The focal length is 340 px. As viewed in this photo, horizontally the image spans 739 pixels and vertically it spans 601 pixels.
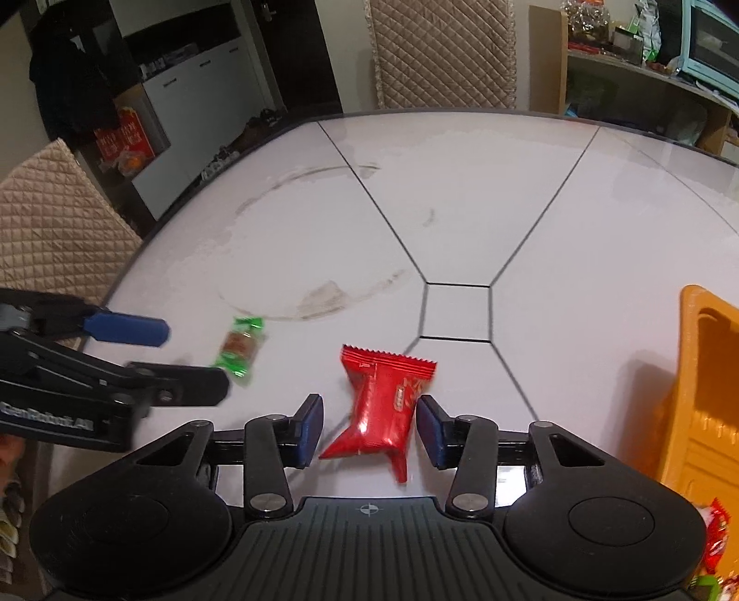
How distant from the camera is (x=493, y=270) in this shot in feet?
0.78

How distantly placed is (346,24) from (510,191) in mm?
1146

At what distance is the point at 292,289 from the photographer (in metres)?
0.26

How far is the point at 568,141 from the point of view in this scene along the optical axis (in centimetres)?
34.1

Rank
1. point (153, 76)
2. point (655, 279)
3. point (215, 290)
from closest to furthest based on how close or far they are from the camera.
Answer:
point (655, 279)
point (215, 290)
point (153, 76)

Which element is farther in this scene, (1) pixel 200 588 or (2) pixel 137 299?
(2) pixel 137 299

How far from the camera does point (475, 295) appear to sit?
22.7cm

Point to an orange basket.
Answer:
(693, 416)

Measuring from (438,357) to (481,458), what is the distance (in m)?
0.13

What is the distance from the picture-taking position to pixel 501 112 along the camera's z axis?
0.41m

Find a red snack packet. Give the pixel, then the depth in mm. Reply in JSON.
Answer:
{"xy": [386, 407], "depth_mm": 143}

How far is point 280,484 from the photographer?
6.3cm

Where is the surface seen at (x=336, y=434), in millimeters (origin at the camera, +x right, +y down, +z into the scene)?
(-18, 65, 188)

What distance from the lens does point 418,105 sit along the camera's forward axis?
0.92 metres

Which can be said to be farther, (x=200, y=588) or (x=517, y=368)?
(x=517, y=368)

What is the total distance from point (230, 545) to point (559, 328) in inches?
8.49

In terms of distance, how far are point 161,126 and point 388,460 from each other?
231.2cm

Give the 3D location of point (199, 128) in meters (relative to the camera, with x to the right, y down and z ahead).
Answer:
(-1.172, -1.321, 1.918)

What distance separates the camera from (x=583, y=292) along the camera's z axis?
0.21 m
